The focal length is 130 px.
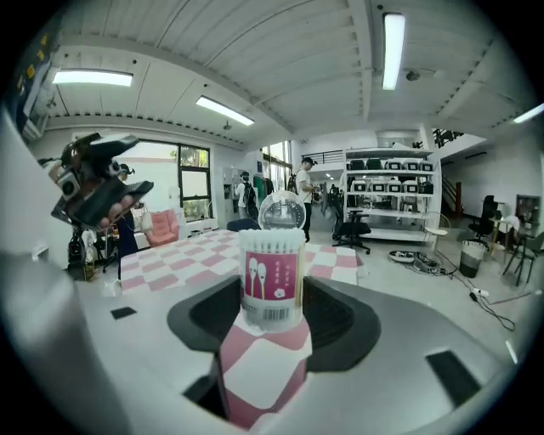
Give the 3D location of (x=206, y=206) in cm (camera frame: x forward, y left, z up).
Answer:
(379.4, 209.5, 24.7)

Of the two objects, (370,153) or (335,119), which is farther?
(335,119)

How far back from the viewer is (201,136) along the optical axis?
116.93 inches

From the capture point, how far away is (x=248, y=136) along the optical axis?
371.7 cm

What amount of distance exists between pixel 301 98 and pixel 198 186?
3519 mm

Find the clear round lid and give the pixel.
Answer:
(282, 211)

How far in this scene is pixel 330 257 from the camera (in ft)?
1.321

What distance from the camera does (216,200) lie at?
3.670m

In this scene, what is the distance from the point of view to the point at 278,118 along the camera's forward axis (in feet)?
8.578

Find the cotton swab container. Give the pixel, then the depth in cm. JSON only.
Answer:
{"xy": [272, 276], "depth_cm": 8.1}

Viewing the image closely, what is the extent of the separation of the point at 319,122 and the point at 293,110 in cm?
88.8

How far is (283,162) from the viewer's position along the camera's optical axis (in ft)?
21.079

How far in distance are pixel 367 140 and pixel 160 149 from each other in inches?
376.05

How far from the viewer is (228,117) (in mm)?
2546

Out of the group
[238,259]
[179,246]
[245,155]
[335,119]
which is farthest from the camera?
[245,155]

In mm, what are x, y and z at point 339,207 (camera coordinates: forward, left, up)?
(1957, -1107, 114)

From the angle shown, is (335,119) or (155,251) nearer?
(155,251)

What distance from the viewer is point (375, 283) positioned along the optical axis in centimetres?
116.2

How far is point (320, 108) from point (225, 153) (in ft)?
10.157
